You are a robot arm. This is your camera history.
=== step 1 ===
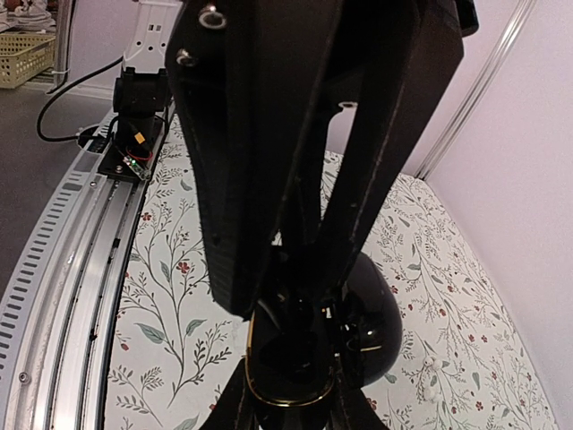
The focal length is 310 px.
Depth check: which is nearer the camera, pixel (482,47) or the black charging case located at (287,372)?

black charging case located at (287,372)

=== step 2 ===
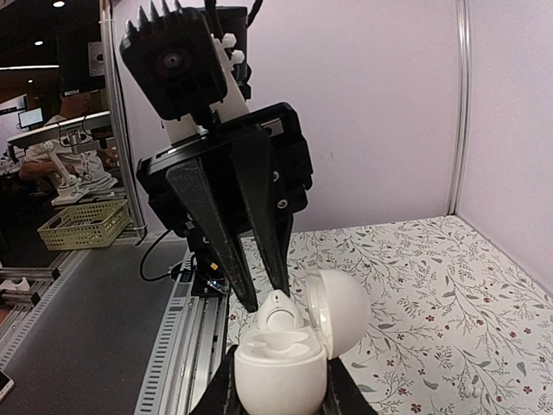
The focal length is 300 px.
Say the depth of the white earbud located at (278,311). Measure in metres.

0.092

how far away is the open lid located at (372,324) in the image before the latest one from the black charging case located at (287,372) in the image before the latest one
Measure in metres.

0.023

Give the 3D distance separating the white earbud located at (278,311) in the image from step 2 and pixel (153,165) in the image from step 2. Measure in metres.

0.111

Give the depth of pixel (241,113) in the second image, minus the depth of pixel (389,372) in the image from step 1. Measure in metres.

-0.163

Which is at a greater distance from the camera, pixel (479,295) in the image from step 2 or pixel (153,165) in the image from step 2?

pixel (479,295) in the image from step 2

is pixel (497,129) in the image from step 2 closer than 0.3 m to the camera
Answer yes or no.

No

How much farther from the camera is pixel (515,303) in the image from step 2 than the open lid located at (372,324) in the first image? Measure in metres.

0.393

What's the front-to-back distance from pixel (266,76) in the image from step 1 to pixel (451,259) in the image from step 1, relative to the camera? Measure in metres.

0.540

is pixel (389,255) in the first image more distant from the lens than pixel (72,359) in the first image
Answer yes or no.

Yes

